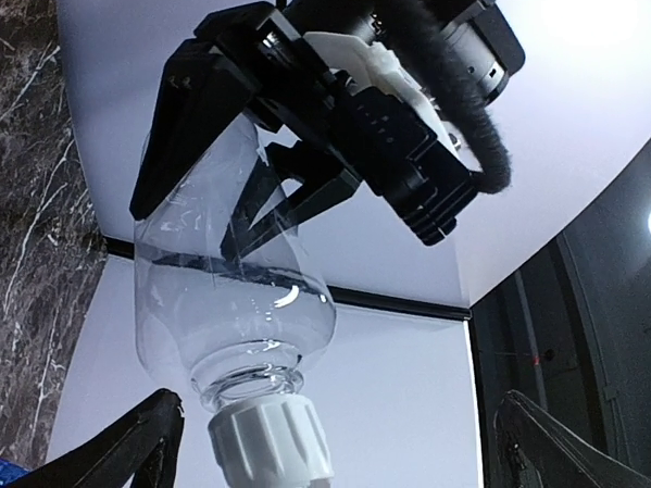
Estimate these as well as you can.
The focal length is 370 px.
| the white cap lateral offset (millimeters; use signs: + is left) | 17 |
